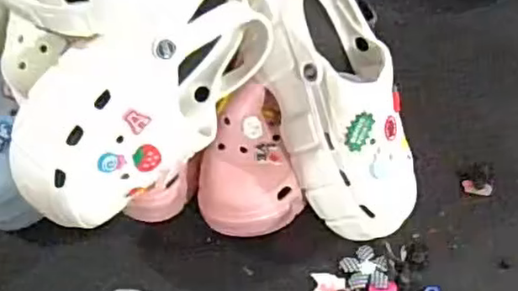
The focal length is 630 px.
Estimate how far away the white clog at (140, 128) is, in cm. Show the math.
Opposite edges: (27, 203), (245, 2)
Actual size: about 26.4 cm
Size in pixels = sqrt((245 - 27)^2 + (203 - 2)^2) = 297 px
Distance = focal length * actual size / size in pixels = 630 * 26.4 / 297 = 56.0 cm
